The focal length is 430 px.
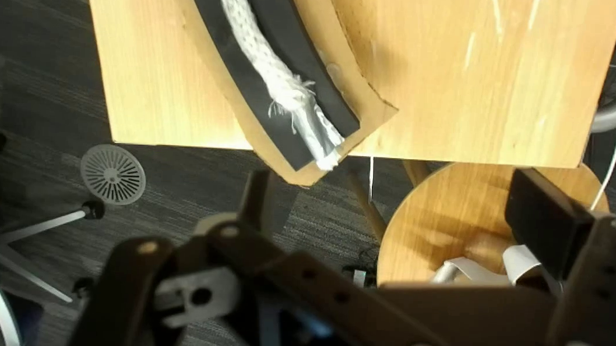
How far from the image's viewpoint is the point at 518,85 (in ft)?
1.209

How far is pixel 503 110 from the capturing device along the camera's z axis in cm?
37.9

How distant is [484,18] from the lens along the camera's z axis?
0.349 meters

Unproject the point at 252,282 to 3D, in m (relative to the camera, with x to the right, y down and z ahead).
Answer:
(-0.013, 0.025, 0.097)

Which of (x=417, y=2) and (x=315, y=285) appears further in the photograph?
(x=417, y=2)

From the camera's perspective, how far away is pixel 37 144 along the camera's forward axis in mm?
1465

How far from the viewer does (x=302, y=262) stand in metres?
0.094

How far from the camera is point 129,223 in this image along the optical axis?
1548 mm

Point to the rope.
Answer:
[250,35]

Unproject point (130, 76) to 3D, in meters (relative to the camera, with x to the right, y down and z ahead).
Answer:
(-0.167, -0.091, 0.406)

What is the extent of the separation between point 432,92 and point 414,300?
31.7 cm

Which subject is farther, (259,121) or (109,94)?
(109,94)

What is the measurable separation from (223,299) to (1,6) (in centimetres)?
157.4

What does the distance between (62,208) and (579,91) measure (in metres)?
1.641

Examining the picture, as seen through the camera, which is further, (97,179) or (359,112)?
(97,179)

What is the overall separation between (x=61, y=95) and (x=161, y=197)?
449 mm

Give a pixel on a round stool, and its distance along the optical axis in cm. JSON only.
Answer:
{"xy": [413, 232], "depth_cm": 57.1}

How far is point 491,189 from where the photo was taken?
52.1 centimetres

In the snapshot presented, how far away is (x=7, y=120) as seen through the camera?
144.5cm
